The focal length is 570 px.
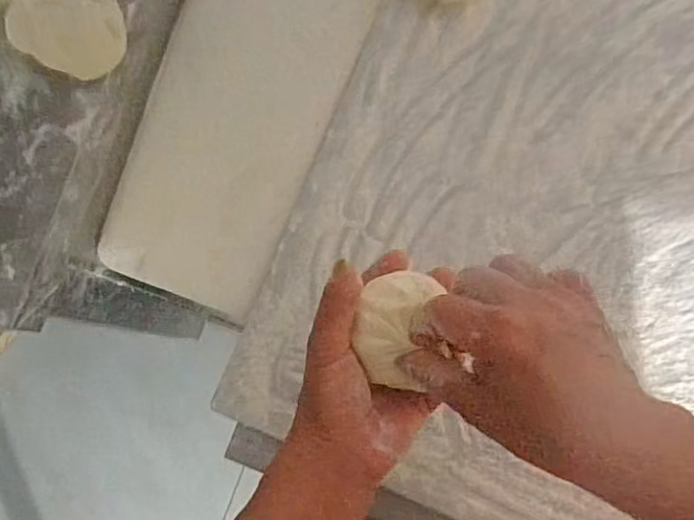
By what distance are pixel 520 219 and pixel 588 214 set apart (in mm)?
52

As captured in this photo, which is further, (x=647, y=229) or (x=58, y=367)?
(x=58, y=367)

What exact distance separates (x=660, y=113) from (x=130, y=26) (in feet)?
1.395

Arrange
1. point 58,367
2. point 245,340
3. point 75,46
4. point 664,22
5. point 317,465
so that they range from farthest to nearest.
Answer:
point 58,367 → point 664,22 → point 245,340 → point 75,46 → point 317,465

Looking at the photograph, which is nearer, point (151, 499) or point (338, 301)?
point (338, 301)

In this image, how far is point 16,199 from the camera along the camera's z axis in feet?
1.330

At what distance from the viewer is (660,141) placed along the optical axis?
0.515 meters

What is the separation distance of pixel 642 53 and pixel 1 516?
1.520 metres

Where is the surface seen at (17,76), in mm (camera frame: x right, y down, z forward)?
(-251, -140, 421)

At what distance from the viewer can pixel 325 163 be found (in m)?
0.505

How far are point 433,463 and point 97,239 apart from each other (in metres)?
0.350

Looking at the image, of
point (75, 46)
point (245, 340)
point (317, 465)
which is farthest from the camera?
point (245, 340)

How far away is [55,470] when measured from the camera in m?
1.207

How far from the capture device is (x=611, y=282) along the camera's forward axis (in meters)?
0.487

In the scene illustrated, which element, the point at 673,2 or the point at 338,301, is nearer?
the point at 338,301

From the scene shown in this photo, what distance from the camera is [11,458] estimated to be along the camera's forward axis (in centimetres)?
122.1

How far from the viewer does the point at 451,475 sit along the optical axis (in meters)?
0.462

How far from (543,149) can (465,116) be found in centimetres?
6.8

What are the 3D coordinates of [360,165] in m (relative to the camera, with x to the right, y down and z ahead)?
(0.009, -0.079, 0.505)

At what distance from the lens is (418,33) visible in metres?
0.523

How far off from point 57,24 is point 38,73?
0.125 feet

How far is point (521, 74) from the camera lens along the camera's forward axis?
52.3cm

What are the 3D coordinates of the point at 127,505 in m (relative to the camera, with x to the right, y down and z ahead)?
(-0.527, 0.589, 1.262)
